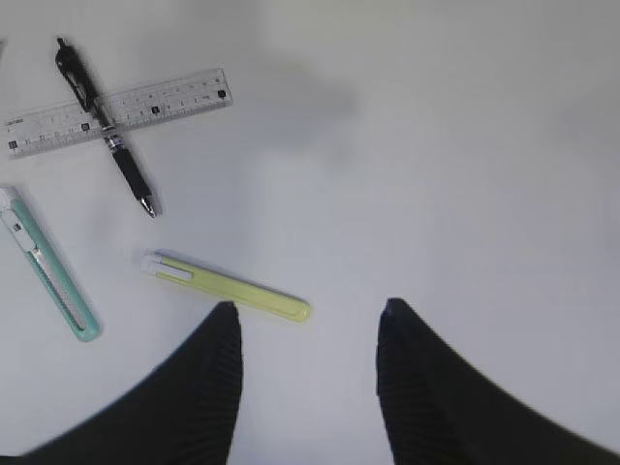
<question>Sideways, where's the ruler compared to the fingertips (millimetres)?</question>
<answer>186 to the left</answer>
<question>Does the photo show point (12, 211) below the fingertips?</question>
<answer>no</answer>
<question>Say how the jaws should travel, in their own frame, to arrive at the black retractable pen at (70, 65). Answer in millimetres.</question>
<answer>166 to the left, 28 up and 265 forward</answer>
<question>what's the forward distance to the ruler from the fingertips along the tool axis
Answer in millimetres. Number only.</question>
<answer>238</answer>
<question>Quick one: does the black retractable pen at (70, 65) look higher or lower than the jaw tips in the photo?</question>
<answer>higher</answer>
